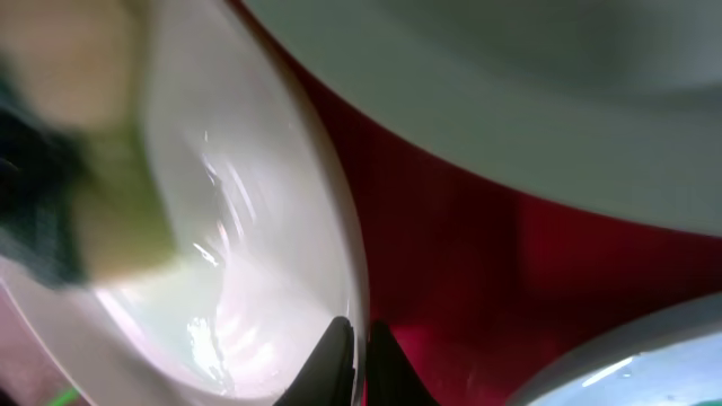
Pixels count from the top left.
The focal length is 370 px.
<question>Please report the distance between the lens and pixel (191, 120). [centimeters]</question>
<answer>It's roughly 11.2 cm from the lens.</answer>
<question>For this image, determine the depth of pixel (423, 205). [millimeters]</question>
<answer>Roughly 90 mm.</answer>
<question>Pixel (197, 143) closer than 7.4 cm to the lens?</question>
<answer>nope</answer>
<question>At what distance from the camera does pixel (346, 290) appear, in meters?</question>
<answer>The camera is 0.105 m from pixel (346, 290).</answer>
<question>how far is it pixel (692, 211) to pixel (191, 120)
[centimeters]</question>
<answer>Approximately 12.2 cm.</answer>
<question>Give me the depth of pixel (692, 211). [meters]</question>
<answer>It's roughly 0.062 m from the lens.</answer>
